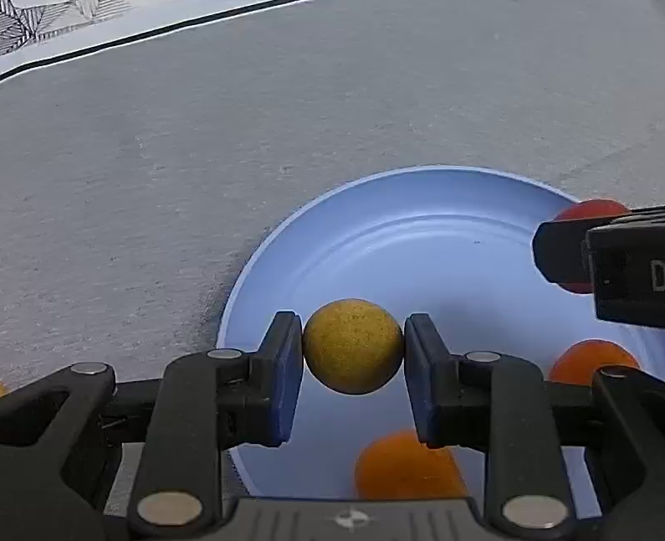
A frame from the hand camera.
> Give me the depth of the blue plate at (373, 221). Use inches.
11.1 in.
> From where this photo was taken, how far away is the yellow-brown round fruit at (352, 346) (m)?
0.141 m.
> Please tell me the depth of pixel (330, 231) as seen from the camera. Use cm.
27.3 cm.
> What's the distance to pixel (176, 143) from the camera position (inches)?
12.6 in.
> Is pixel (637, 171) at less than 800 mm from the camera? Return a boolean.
True
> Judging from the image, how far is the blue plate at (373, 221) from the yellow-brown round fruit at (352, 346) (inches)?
5.8 in.
